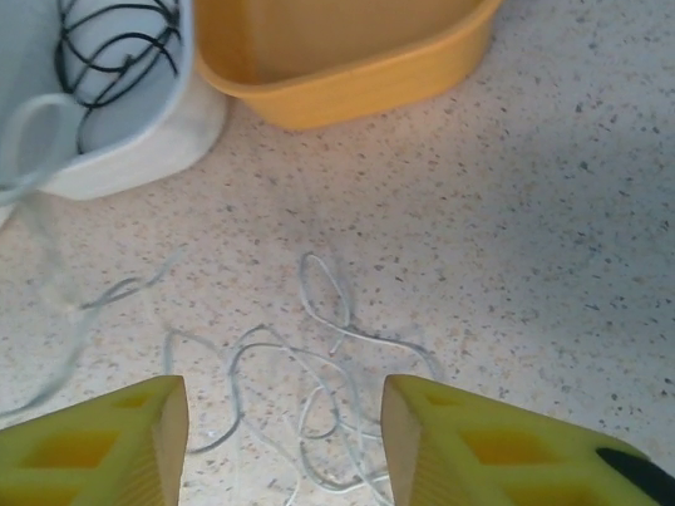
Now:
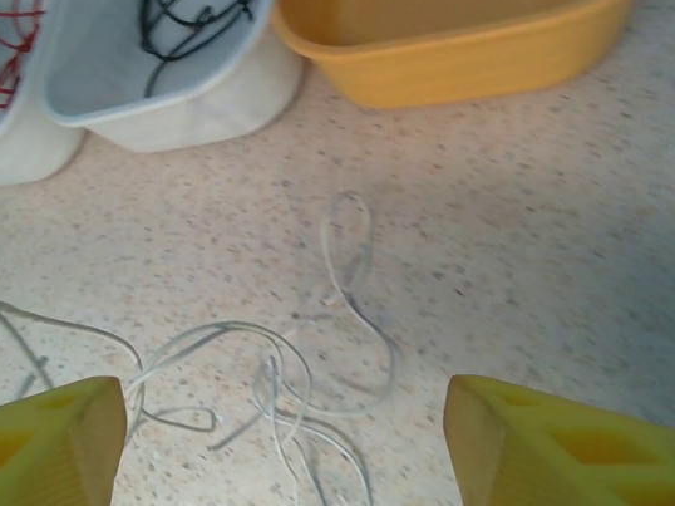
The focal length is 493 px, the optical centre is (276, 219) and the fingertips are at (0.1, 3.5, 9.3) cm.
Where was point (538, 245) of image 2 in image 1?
[455, 228]
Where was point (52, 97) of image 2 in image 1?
out of view
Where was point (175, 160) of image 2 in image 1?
[118, 202]
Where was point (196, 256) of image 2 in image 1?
[158, 289]
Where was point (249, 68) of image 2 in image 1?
[182, 111]
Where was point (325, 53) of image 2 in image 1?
[251, 92]
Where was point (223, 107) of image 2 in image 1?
[163, 149]
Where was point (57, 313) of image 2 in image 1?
[25, 370]
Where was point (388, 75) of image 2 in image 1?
[308, 103]
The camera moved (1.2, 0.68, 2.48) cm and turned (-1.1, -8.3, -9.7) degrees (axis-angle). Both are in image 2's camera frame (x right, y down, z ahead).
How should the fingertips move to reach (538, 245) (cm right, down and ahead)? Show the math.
Same point in image 1: (455, 228)
Lens distortion: small
Corrected for the turn = (455, 228) rotated by (1.1, 8.3, 9.7) degrees = (537, 257)
Disparity in y = 257 - 245 = 12 px
Pixels from centre = 257 - 219 = 38 px
Depth = (focal length * move down - pixels from centre * move ahead) / disparity = (493 * 0.68 - 38 * 2.48) / 12 = (335.24 - 94.24) / 12 = 241 / 12 = 20.1 cm
Right of the camera = (x - centre x) * depth / focal length = (538 - 276) * 20.1 / 493 = 10.7 cm
Down from the camera = (y - centre y) * depth / focal length = (245 - 219) * 20.1 / 493 = 1.1 cm
Offset = (right, down, depth) - fingertips = (10.7, 1.1, 20.1) - (0.1, 3.5, 9.3) = (10.6, -2.4, 10.8) cm
Between the fingers? no
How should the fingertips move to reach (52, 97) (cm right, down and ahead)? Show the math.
Same point in image 1: out of view, so can't triangulate
Estimated depth ~ 29.5 cm
Right of the camera ~ -13.6 cm
Down from the camera ~ -7.4 cm
Offset = (right, down, depth) - fingertips = (-13.6, -7.4, 29.5) - (0.1, 3.5, 9.3) = (-13.7, -10.9, 20.2) cm
Between the fingers? no
